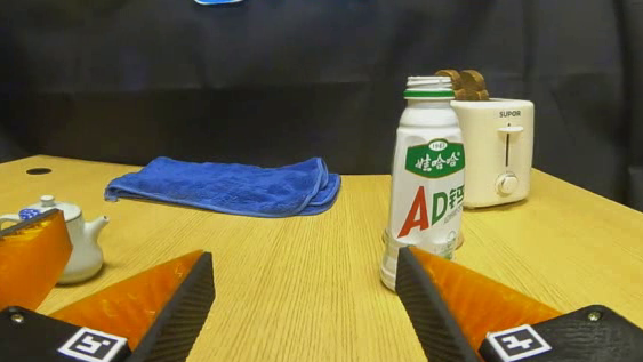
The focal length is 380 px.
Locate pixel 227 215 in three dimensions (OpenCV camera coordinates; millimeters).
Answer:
(-123, 56, 482)

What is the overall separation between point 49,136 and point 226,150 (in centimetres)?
42.5

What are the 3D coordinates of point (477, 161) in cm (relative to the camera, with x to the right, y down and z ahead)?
(20.3, -2.0, 44.8)

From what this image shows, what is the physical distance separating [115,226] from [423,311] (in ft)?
1.311

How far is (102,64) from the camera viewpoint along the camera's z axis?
606mm

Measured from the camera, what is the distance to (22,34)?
54.4 centimetres

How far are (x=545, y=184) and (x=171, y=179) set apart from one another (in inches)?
23.91

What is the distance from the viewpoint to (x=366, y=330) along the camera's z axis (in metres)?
0.246

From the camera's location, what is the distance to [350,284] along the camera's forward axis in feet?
1.027

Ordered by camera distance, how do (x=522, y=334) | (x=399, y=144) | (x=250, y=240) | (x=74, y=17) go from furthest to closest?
(x=74, y=17) > (x=250, y=240) > (x=399, y=144) > (x=522, y=334)

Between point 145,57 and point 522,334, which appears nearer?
point 522,334

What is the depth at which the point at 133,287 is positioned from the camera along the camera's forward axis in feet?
0.392

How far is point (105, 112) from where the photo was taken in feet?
2.118

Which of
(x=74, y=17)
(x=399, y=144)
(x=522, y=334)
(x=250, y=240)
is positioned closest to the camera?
(x=522, y=334)

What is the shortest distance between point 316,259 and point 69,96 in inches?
25.42

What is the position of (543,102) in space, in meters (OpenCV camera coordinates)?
(0.455, -0.154, 0.637)

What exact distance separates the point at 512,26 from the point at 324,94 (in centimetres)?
41.1

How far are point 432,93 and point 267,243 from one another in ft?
0.840

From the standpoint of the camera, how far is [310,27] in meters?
0.592

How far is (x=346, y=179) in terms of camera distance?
0.666m

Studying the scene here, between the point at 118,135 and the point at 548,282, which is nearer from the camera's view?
the point at 548,282

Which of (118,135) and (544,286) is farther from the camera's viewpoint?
(118,135)

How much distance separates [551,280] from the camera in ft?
0.910
